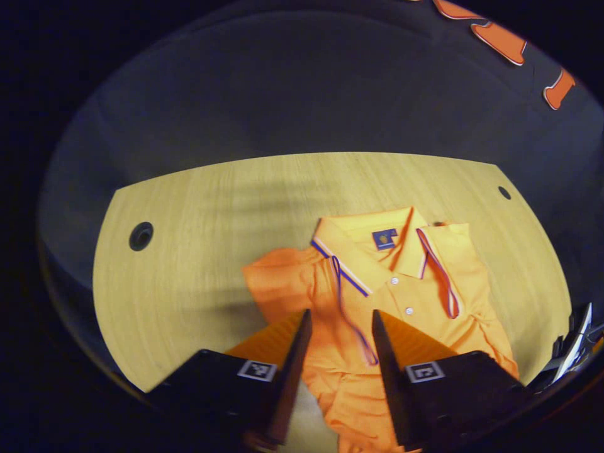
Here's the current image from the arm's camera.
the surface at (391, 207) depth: 30.7 cm.
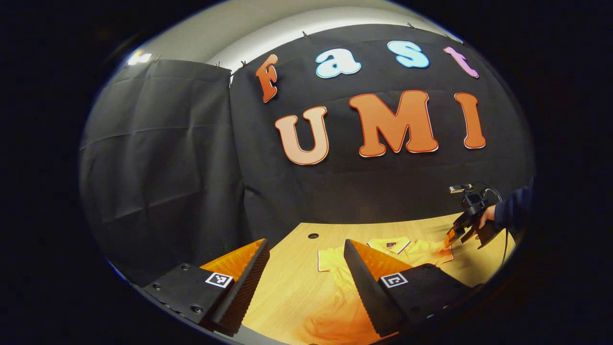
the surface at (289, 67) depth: 70.5 cm.
